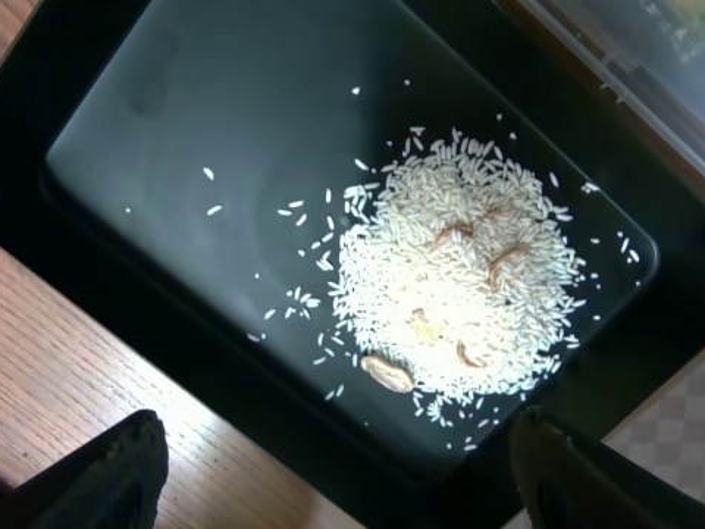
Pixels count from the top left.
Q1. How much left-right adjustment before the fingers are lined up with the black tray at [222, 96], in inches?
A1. Left by 1.9 inches

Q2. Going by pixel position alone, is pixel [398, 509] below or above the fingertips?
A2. Below

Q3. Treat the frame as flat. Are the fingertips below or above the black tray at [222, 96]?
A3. Below

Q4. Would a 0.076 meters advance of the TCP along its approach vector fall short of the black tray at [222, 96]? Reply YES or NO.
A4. YES

